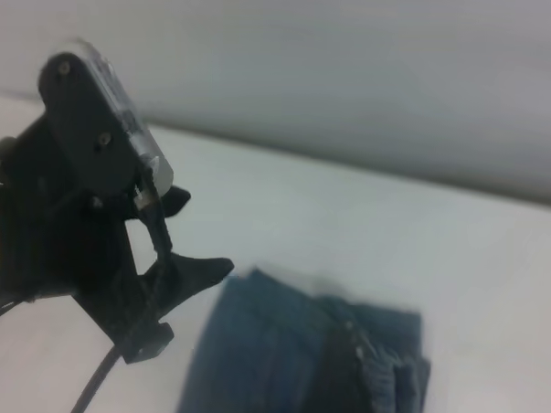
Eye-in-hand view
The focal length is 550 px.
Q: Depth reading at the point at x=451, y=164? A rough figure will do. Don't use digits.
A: seventy-four centimetres
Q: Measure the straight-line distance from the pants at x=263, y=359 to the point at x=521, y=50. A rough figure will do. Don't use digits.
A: forty-two centimetres
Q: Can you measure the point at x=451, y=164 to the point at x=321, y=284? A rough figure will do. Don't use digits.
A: twenty-four centimetres
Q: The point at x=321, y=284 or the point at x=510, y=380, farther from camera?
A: the point at x=321, y=284
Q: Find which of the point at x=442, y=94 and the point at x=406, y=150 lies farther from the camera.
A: the point at x=406, y=150
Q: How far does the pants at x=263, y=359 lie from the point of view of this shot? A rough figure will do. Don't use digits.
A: sixty-three centimetres
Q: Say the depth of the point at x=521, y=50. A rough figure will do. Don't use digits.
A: fifty-six centimetres
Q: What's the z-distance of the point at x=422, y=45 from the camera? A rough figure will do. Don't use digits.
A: sixty centimetres
